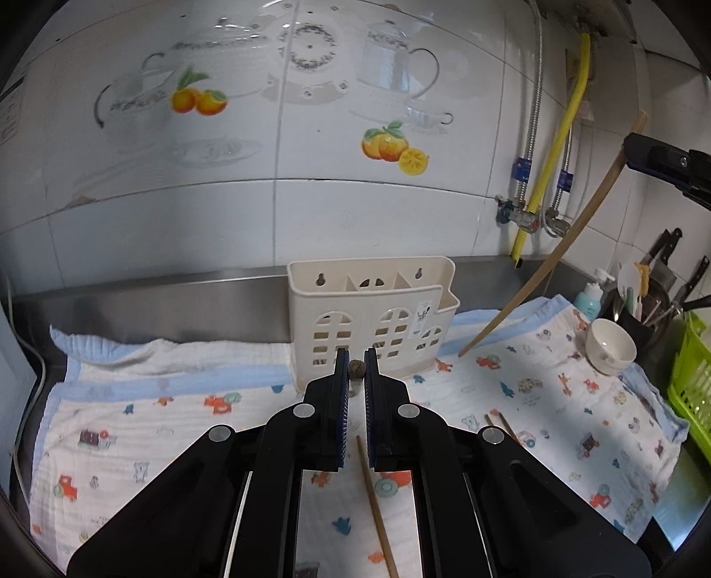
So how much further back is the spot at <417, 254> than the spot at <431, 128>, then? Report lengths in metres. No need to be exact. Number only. 0.09
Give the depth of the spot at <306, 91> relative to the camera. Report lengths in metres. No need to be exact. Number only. 0.24
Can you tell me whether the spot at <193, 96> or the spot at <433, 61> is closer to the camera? spot at <193, 96>
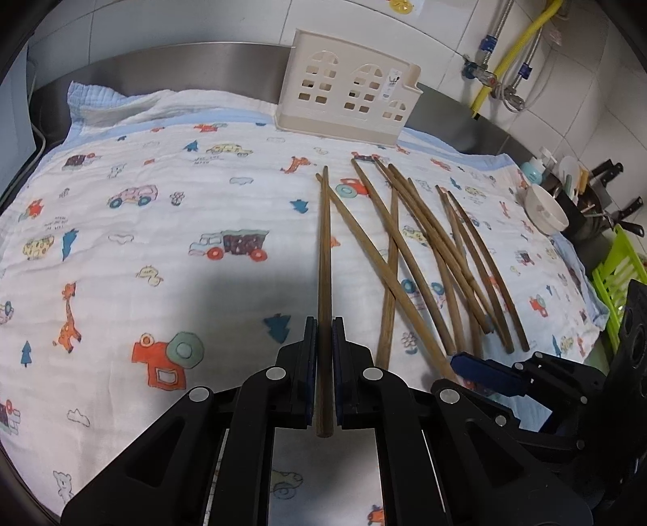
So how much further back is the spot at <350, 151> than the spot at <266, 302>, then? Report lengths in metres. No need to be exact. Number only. 0.16
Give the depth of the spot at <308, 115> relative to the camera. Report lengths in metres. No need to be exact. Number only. 0.29
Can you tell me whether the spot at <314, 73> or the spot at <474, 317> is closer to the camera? spot at <474, 317>
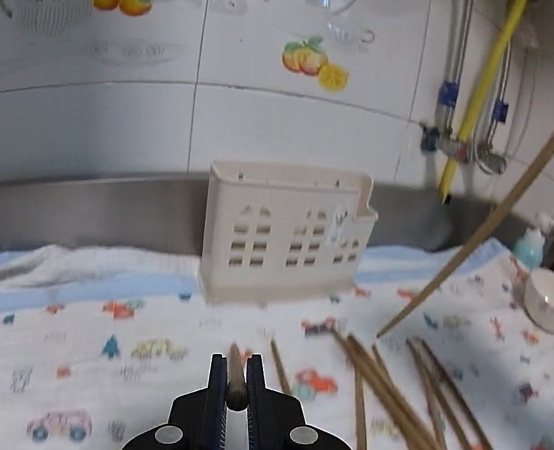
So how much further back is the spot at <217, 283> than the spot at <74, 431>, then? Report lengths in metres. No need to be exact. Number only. 0.17
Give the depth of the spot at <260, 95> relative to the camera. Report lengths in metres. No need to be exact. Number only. 0.42
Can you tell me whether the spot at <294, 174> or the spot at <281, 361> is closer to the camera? spot at <281, 361>
